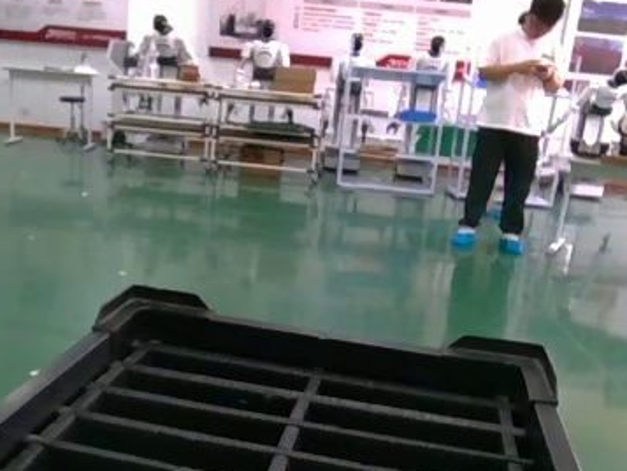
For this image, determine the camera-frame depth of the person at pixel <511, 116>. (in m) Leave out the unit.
4.118
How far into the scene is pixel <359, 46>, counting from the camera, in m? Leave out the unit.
6.508
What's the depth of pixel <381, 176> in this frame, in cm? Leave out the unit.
652.1
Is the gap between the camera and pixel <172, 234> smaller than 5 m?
yep
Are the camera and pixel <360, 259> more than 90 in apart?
yep
